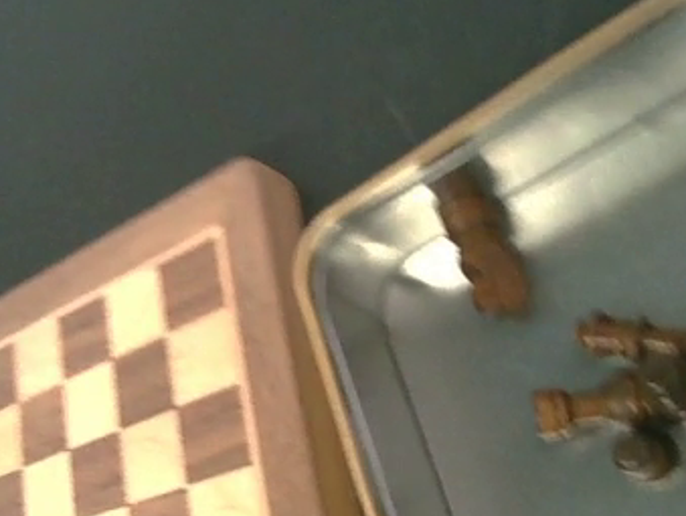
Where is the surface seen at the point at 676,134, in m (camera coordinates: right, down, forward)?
(0.097, -0.035, 0.241)

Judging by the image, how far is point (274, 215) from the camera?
295mm

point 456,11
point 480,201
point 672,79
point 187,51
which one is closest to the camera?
point 672,79

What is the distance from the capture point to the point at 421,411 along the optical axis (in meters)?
0.260

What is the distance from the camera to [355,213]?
0.234m

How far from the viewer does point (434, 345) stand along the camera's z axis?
264 millimetres

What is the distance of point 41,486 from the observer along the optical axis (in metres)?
0.317

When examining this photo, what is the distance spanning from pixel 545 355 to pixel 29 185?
29.2 centimetres

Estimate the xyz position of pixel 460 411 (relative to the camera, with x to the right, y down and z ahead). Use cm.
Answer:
(3.8, 5.0, 25.3)

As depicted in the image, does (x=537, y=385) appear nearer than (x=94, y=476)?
Yes

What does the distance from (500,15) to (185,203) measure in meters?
0.135

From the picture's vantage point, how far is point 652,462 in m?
0.209

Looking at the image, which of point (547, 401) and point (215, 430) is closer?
point (547, 401)

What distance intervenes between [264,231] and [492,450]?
11.1 cm

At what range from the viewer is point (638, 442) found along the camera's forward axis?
0.211m

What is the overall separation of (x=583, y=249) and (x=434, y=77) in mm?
89

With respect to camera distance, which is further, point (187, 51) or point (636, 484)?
point (187, 51)

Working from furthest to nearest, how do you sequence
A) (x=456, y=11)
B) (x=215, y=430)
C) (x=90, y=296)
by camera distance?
(x=90, y=296) → (x=456, y=11) → (x=215, y=430)

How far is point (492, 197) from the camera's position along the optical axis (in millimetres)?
260

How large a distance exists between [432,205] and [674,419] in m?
0.093

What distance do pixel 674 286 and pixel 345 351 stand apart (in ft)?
0.313

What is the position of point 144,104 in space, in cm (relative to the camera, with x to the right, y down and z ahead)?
(-9.4, -7.2, 38.0)

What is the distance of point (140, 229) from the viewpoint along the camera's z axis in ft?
1.061
